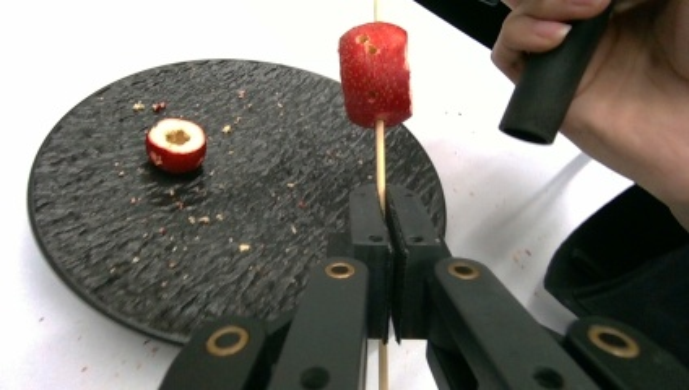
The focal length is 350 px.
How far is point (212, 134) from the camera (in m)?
0.215
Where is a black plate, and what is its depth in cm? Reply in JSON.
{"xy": [142, 231], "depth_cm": 15.7}
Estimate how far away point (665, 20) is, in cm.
13.1
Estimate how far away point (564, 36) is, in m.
0.139
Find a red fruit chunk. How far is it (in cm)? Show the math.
Pixel: (374, 65)
Opposite edges: (371, 23), (377, 119)
Size in pixels = √((377 − 371)² + (119 − 23)²) = 96 px
Physical size ≈ 2.6 cm
Depth = focal length × physical size ÷ size in pixels = 350 × 2.6 ÷ 96 = 9.5 cm
